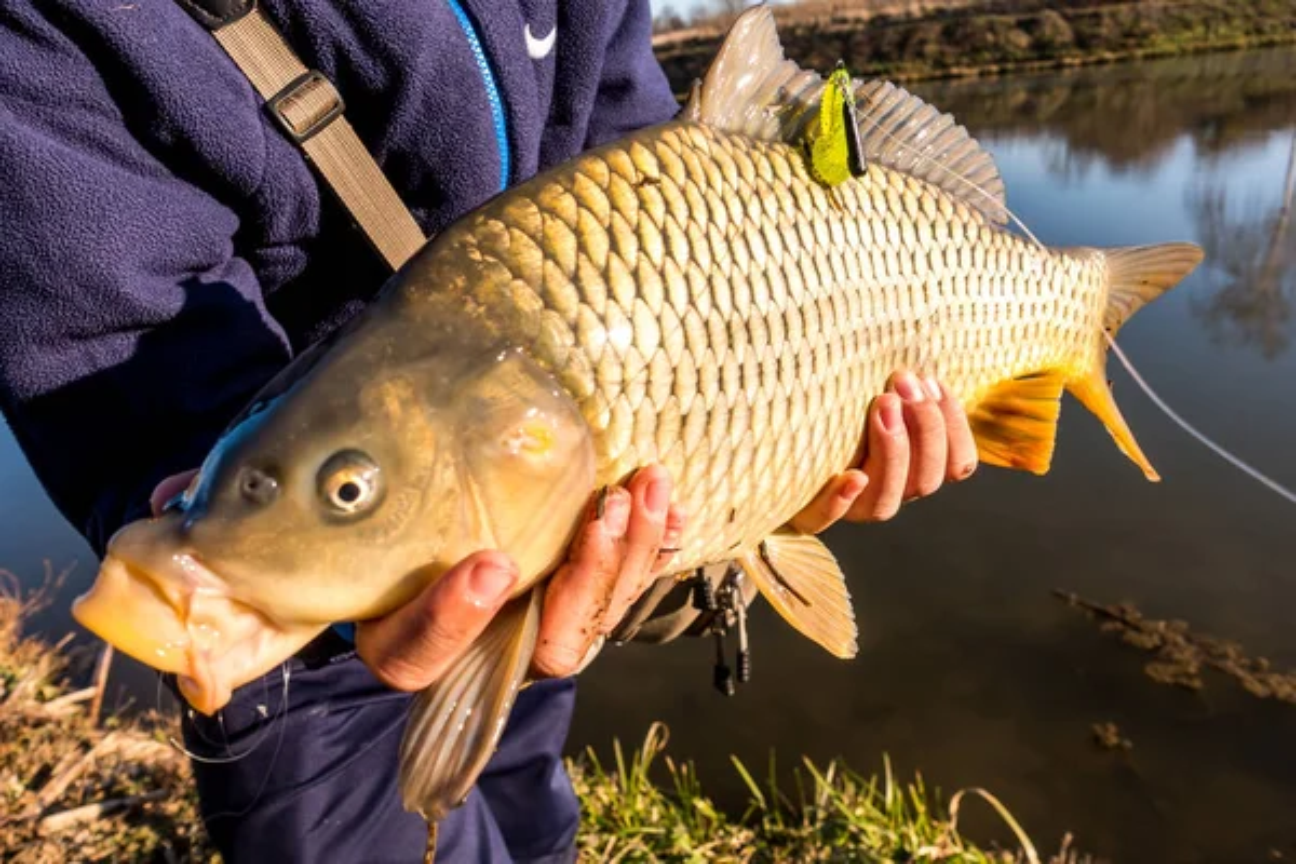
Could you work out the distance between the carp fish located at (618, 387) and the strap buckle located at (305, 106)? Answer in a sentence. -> Measured in 3D, the distance from the carp fish located at (618, 387) to the strap buckle located at (305, 106) is 28.1 cm.
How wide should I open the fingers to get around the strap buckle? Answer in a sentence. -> A gripper closing on the strap buckle needs an opening of about 4.1 cm.
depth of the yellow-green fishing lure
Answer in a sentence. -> The depth at the yellow-green fishing lure is 78.8 cm.
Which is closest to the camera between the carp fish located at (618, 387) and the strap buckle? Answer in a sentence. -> Of the carp fish located at (618, 387) and the strap buckle, the lower depth value goes to the carp fish.
